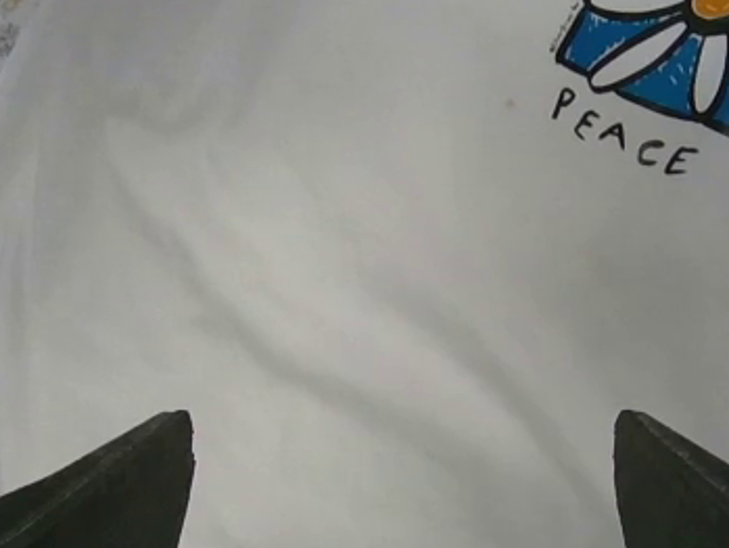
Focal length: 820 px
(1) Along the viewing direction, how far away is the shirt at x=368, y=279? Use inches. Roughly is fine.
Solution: ~11 in.
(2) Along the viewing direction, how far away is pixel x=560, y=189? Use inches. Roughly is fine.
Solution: ~10 in.
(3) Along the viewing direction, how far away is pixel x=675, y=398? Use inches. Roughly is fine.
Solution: ~9 in.
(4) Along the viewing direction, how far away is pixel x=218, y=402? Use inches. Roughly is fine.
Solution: ~13 in.
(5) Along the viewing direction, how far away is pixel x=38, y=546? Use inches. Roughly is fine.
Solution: ~3 in.
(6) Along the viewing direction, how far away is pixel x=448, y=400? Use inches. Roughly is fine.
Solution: ~10 in.
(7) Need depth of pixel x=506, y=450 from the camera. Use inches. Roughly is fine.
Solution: ~10 in.
